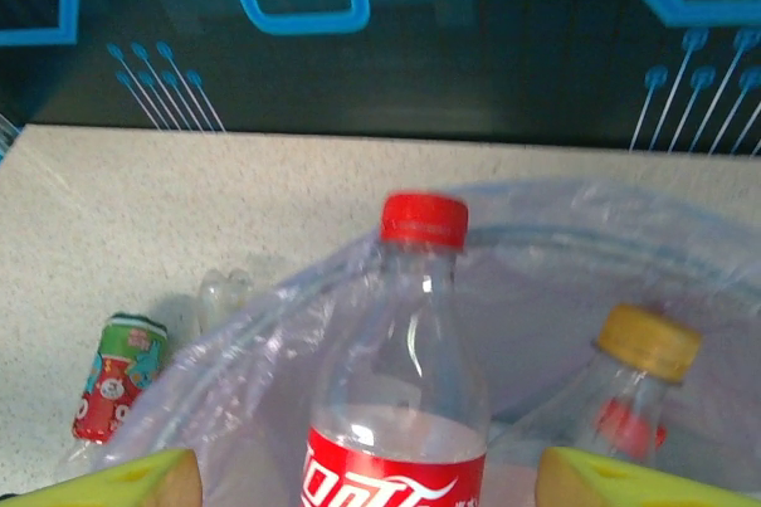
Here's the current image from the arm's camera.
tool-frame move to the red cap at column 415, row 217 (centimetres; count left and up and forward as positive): (-1.6, +2.2, +8.8)
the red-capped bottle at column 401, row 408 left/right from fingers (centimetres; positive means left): -1.1
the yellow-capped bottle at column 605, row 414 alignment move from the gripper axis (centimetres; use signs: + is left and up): (-8.6, -4.6)
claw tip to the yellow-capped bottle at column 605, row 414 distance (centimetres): 12.0
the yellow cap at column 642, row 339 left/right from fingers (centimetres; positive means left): -9.3
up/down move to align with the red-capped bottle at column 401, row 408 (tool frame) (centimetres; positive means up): -3.0
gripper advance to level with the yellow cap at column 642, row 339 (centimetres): 7.3
